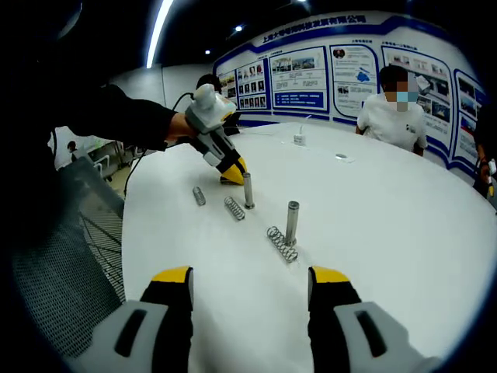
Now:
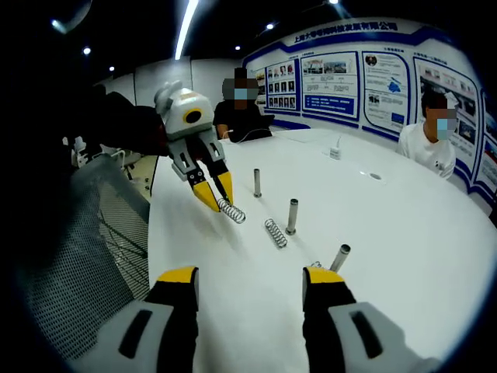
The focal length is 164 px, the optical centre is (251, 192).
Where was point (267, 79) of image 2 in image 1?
[237, 81]
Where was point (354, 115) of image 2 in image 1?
[324, 108]
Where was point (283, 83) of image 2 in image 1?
[253, 83]
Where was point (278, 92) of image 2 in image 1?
[248, 92]
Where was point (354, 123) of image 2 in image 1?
[325, 116]
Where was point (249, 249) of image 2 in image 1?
[210, 224]
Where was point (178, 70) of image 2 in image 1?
[151, 78]
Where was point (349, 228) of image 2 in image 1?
[311, 199]
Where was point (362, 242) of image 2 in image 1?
[324, 209]
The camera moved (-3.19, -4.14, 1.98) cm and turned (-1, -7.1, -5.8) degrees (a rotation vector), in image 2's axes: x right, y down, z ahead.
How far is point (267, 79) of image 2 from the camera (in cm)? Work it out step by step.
Same point in image 1: (237, 81)
Lens distortion: too large to triangulate
Depth by eye ≈ 314.4 cm
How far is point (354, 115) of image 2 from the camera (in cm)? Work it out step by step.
Same point in image 1: (324, 108)
Lens distortion: too large to triangulate
Depth by eye ≈ 176.8 cm
